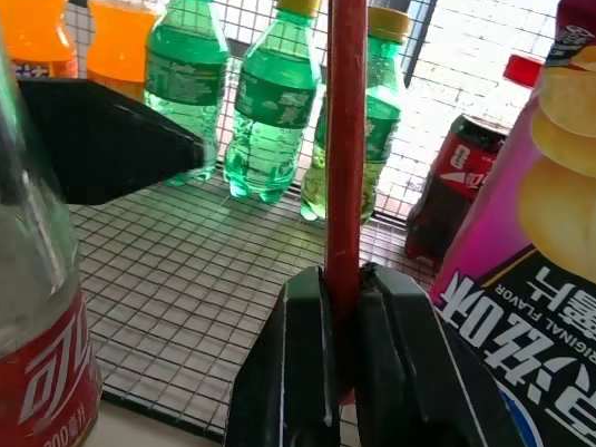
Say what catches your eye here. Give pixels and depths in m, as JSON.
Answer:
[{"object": "red bottle opener", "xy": [345, 128], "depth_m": 0.077}]

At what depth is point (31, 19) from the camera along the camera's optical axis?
13.42 inches

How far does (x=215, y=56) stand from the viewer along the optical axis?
0.32 m

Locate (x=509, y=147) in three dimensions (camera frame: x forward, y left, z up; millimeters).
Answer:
(161, -77, 28)

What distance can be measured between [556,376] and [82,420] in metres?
0.14

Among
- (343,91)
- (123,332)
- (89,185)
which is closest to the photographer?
(343,91)

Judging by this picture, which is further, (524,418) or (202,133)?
(202,133)

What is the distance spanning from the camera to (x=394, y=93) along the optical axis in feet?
1.03

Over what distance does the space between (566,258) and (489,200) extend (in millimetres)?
37

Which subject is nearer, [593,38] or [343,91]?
[343,91]

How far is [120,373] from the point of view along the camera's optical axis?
19.5 centimetres

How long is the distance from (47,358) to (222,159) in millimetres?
307

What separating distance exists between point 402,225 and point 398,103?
0.13m

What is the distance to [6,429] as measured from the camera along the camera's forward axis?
0.282ft

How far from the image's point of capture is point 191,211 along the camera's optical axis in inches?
13.71

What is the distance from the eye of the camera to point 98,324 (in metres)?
0.22

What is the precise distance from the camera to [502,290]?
0.15 m

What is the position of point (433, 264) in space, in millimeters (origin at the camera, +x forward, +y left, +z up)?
(351, -109, -33)
